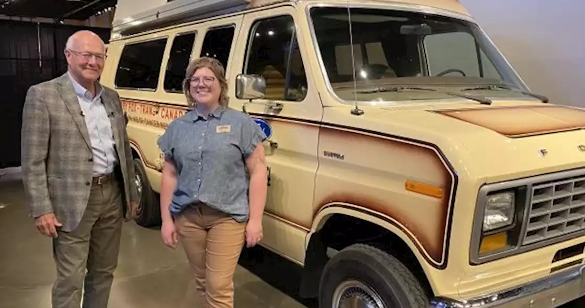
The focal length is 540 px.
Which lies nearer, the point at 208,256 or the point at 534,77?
the point at 208,256

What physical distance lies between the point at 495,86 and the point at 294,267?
2425 millimetres

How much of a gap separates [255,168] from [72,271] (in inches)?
44.9

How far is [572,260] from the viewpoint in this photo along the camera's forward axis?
9.45ft

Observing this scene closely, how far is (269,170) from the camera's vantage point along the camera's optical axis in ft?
11.9

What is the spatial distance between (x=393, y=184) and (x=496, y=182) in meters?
0.51

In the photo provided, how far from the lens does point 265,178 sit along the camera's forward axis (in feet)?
10.2

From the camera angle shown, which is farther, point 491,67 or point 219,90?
point 491,67

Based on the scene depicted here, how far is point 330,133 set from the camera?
3.10 metres

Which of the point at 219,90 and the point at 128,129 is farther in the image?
the point at 128,129

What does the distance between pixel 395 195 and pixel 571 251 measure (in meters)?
1.05

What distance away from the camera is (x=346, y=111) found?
9.97 ft

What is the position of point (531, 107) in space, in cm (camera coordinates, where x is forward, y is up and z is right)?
(329, 28, 146)

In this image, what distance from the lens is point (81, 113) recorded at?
2864 millimetres

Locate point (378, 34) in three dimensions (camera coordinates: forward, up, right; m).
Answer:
(3.74, 0.83, 0.60)

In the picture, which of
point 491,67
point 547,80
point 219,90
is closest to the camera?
point 219,90

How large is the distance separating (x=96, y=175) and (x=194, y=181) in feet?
1.76

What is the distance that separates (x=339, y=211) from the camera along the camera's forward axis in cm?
305

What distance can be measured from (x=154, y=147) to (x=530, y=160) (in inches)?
144

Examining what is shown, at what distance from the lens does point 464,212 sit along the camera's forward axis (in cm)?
240

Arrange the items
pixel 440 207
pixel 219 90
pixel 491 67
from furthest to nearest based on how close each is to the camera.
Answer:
pixel 491 67 → pixel 219 90 → pixel 440 207

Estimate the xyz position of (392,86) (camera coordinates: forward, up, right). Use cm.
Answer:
(338, 42, 63)

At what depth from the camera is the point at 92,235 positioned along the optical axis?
3112 mm
